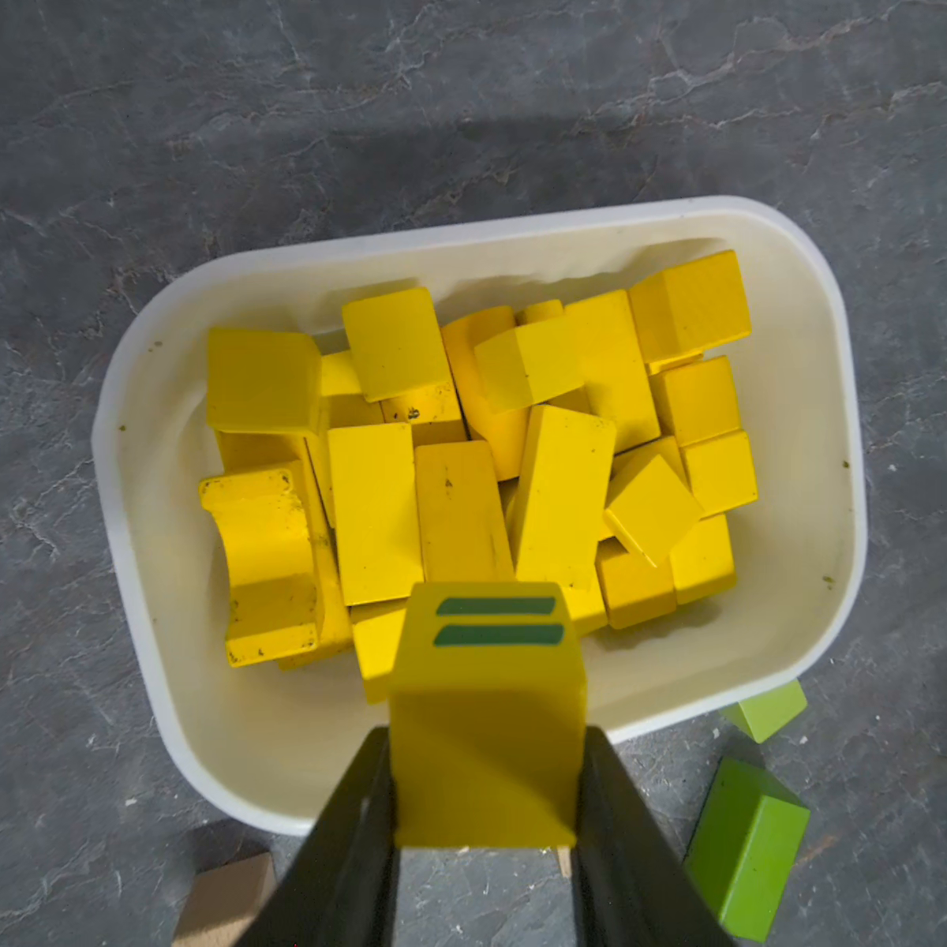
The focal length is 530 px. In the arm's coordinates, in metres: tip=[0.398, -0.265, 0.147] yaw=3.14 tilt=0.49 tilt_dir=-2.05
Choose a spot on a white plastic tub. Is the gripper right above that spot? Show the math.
White plastic tub: at (261, 731)
Where the gripper would land: (481, 759)
Error right in the image ~ -0.053 m
Error up in the image ~ -0.037 m, after correcting for the viewing angle (in raw pixels, the point is above the landing spot)
Image right, in the arm's axes = (cos(yaw), sin(yaw)) = (cos(3.14), sin(3.14)) = (-1.000, 0.002)
Image up, in the arm's axes = (-sin(yaw), cos(yaw)) = (-0.002, -1.000)
Move = error right * image right + error up * image up = -0.053 * (-1.000, 0.002) + (-0.037) * (-0.002, -1.000) = (0.053, 0.037) m
New position = tip + move = (0.398, -0.265) + (0.053, 0.037) = (0.451, -0.228) m
Distance to move = sqrt(0.053**2 + 0.037**2) = 0.065 m
Lined up (within 0.02 m)? 0.065 >= 0.02, so no
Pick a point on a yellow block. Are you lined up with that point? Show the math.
Yellow block: at (487, 682)
Where the gripper would land: (481, 759)
Error right in the image ~ -0.003 m
Error up in the image ~ 0.021 m
Image right, in the arm's axes = (cos(yaw), sin(yaw)) = (cos(3.14), sin(3.14)) = (-1.000, 0.002)
Image up, in the arm's axes = (-sin(yaw), cos(yaw)) = (-0.002, -1.000)
Move = error right * image right + error up * image up = -0.003 * (-1.000, 0.002) + 0.021 * (-0.002, -1.000) = (0.003, -0.021) m
New position = tip + move = (0.398, -0.265) + (0.003, -0.021) = (0.401, -0.286) m
Distance to move = sqrt(0.003**2 + (-0.021)**2) = 0.021 m
Lined up (within 0.02 m)? 0.021 >= 0.02, so no
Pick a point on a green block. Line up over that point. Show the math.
Green block: at (750, 830)
Where the gripper would land: (481, 759)
Error right in the image ~ 0.149 m
Error up in the image ~ -0.111 m
Image right, in the arm's axes = (cos(yaw), sin(yaw)) = (cos(3.14), sin(3.14)) = (-1.000, 0.002)
Image up, in the arm's axes = (-sin(yaw), cos(yaw)) = (-0.002, -1.000)
Move = error right * image right + error up * image up = 0.149 * (-1.000, 0.002) + (-0.111) * (-0.002, -1.000) = (-0.149, 0.111) m
New position = tip + move = (0.398, -0.265) + (-0.149, 0.111) = (0.249, -0.154) m
Distance to move = sqrt((-0.149)**2 + 0.111**2) = 0.186 m
Lined up already (within 0.02 m)? 0.186 >= 0.02, so no
